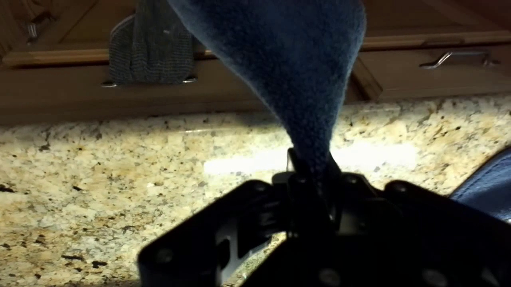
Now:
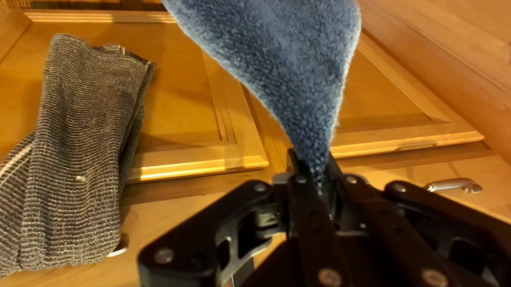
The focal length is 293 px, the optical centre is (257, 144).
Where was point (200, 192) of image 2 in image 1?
hidden
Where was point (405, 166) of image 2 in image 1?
[429, 51]
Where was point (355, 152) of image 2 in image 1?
[383, 43]
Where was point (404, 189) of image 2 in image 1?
on the gripper
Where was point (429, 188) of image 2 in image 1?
[446, 54]
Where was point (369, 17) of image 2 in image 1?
out of view
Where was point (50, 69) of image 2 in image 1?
out of view
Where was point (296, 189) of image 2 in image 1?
on the gripper
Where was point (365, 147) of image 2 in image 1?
[392, 39]
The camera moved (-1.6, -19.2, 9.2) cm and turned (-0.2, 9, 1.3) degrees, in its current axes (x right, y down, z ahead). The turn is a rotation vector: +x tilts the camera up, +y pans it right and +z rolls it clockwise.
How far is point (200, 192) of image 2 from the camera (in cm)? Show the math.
Match in image 1: hidden, so can't triangulate
Depth by eye ≈ 35.1 cm
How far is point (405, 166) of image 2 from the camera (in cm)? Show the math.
Match in image 1: (429, 51)
Lens distortion: small
Corrected for the turn = (429, 51) rotated by (0.2, -9, -1.3) degrees = (370, 54)
Shift in y = 54 - 166 = -112 px
Pixels from centre = 54 - 144 = -90 px
Depth = (focal length · move down - pixels from centre · move ahead) / shift = (293 · (-19.2) - (-90) · 9.2) / (-112) = (-5625.6 - (-828)) / (-112) = -4797.6 / (-112) = 42.8 cm
